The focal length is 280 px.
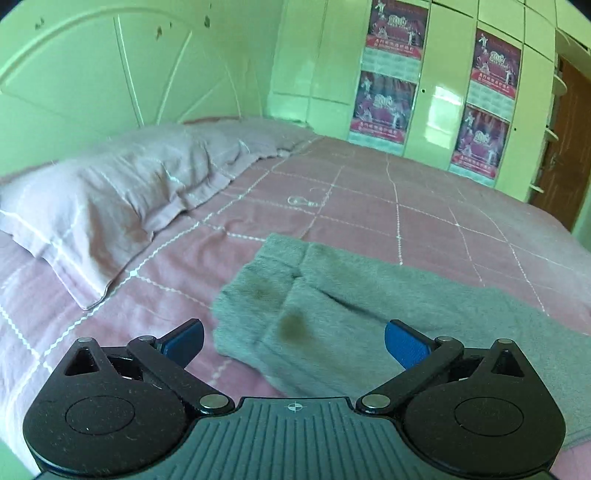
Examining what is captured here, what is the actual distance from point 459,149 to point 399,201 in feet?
4.823

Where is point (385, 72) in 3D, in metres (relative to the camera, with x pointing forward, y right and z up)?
(1.463, 0.607, 1.223)

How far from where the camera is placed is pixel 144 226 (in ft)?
1.145

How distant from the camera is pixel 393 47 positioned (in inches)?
53.22

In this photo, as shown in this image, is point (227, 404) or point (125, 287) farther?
point (125, 287)

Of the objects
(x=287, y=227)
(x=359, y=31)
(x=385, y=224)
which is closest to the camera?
(x=287, y=227)

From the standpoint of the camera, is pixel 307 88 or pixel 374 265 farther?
pixel 307 88

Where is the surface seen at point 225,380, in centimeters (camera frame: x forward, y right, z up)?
(18.6, -4.9, -9.0)

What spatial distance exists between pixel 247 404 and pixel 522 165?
2331 mm

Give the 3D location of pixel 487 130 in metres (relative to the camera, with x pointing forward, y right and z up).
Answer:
(1.442, 1.355, 0.887)

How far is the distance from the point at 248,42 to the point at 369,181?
44.83 inches

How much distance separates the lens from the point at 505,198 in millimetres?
1013

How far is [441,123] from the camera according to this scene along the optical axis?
5.023 ft

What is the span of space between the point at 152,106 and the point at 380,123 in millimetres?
1464

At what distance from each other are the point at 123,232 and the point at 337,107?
5.817 feet

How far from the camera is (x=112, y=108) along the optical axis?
57.5 centimetres

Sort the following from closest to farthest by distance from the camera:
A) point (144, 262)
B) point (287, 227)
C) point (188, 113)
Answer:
point (144, 262) → point (287, 227) → point (188, 113)

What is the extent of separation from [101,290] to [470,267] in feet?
1.727

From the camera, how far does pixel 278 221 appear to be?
1.423 feet

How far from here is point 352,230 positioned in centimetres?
44.5

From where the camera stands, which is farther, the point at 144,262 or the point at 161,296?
the point at 144,262

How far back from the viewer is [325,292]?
24.3 centimetres

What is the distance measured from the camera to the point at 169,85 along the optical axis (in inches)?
29.74
